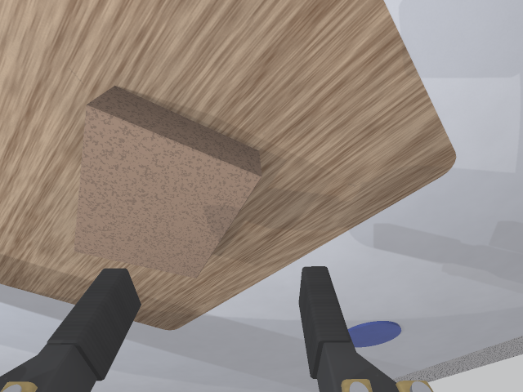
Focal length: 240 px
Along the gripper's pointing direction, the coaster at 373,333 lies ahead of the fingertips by 16 cm.
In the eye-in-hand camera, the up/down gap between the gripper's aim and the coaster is 30 cm down.
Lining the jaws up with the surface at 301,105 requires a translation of 4 cm right and 6 cm up.
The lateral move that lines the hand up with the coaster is 20 cm right.
